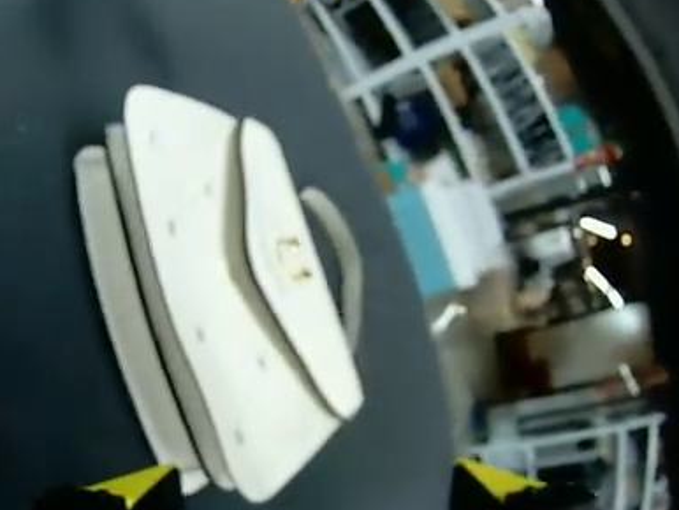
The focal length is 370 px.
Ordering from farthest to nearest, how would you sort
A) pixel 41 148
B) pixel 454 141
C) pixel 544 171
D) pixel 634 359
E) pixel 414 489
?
pixel 634 359 → pixel 454 141 → pixel 544 171 → pixel 414 489 → pixel 41 148

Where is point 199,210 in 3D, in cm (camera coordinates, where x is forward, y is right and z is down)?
(16.3, -6.3, -2.2)

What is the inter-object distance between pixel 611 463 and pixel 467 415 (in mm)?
1615

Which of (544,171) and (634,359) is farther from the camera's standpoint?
(634,359)

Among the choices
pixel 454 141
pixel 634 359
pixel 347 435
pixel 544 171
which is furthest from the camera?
pixel 634 359

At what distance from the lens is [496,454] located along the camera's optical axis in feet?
9.875

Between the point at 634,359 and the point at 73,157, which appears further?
the point at 634,359

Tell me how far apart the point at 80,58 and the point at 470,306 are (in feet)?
15.177

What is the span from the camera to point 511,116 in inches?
94.08

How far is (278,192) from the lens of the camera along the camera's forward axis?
0.742 ft

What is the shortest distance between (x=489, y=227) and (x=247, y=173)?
1659 mm

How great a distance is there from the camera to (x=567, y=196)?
3224 mm

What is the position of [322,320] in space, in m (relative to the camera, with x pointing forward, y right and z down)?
(0.217, -0.010, 0.039)

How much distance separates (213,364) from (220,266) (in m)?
0.045

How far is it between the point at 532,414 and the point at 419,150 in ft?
8.288

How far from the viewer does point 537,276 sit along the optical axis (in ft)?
14.108

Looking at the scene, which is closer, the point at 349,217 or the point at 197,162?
the point at 197,162

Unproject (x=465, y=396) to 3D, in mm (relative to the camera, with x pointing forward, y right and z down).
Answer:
(3282, 1240, 1319)

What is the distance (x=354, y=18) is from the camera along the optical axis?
3.413m

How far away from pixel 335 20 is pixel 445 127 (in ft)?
5.168

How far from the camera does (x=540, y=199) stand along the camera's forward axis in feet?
10.706

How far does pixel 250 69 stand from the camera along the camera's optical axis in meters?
0.364

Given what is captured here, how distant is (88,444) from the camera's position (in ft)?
0.411
